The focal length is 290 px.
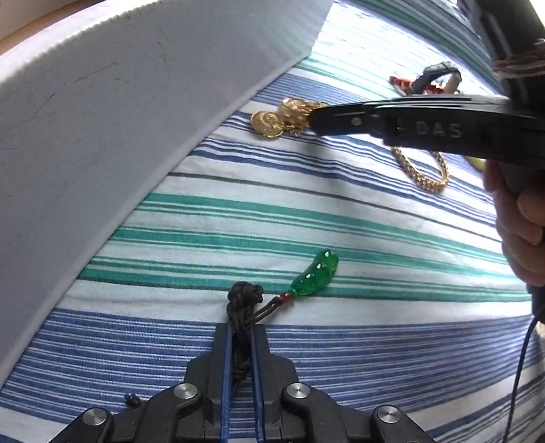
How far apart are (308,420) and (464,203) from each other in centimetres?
25.1

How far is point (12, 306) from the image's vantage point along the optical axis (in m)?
0.070

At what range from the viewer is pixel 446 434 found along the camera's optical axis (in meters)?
0.127

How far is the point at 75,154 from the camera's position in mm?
72

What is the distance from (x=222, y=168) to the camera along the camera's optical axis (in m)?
0.162

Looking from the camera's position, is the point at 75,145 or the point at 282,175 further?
the point at 282,175

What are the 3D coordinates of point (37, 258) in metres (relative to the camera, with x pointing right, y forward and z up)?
(-0.080, 0.076, -0.010)

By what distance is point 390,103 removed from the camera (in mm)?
151

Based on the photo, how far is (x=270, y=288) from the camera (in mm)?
138

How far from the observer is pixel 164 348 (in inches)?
4.34

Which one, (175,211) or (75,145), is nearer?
(75,145)

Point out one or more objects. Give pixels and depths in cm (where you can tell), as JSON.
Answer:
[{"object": "green jade pendant", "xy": [315, 273], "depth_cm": 14.5}, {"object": "dark watch band", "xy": [437, 73]}, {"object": "white cardboard box", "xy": [48, 143], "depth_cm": 5.9}]

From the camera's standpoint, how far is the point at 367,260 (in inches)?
6.46

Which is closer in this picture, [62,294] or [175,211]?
[62,294]

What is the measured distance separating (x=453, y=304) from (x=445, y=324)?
0.019 m

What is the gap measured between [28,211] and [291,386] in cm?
9.2

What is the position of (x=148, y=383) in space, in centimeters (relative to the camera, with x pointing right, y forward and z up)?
(-5.1, 10.1, -6.7)

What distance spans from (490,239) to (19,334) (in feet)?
1.143
